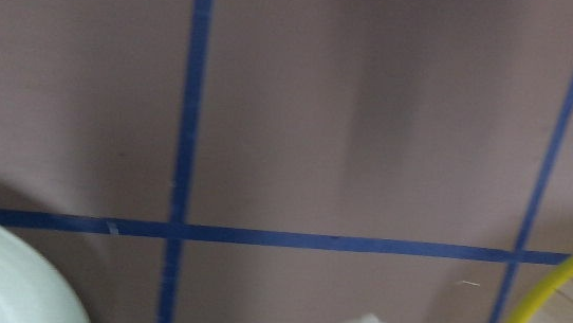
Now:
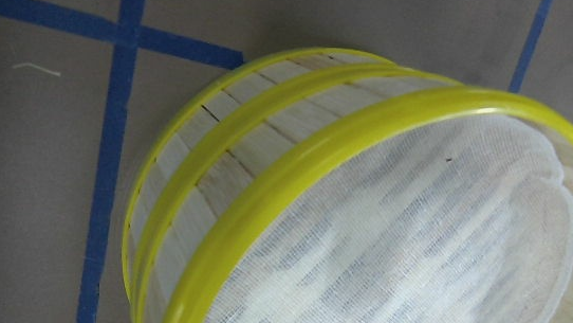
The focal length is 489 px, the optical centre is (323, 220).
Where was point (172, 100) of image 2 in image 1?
[533, 289]
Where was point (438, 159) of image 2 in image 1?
out of view
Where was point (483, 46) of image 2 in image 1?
out of view
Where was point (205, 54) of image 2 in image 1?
[556, 260]
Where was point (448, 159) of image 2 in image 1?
out of view
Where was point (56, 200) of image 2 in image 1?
out of view
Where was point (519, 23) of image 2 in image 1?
out of view
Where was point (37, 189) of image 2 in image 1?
out of view
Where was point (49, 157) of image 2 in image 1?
out of view
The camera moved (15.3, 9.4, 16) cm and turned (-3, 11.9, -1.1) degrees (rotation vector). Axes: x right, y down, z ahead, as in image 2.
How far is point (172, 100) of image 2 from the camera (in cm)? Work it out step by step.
In image 1: (533, 289)
Lens distortion: small
Without the rotation = (533, 289) rotated by (3, -11.9, 1.1) degrees = (419, 262)
Parallax in x = 419 - 172 = 247 px
Pixels from centre = 419 - 323 = 96 px
Depth = (focal length * move right - pixels from centre * move ahead) / parallax = (489 * 15.3 - 96 * 16) / 247 = (7481.7 - 1536) / 247 = 5945.7 / 247 = 24.1 cm
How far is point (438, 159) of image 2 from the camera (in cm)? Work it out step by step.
In image 1: out of view, so can't triangulate
Depth: about 21.5 cm
